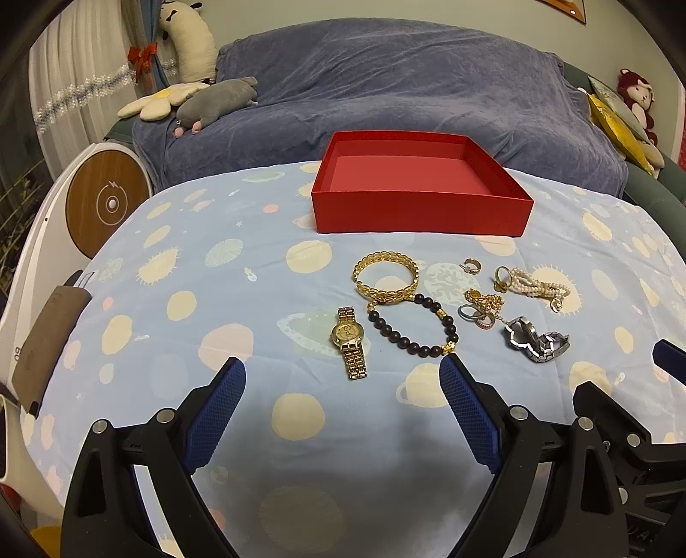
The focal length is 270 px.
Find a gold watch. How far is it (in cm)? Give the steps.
Location: (346, 336)
Edges: (334, 344), (361, 342)
Apparent size = sqrt((361 - 334)^2 + (344 - 342)^2) = 27 px
Actual size: about 1.9 cm
Distance = focal length * actual size / apparent size = 270 * 1.9 / 27 = 19.0 cm
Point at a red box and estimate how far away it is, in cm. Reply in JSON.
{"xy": [380, 181], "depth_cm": 36.1}
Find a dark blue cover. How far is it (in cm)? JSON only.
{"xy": [329, 76], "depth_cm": 95.8}
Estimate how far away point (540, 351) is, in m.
0.158
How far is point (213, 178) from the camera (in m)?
0.450
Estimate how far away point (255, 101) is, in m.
1.077
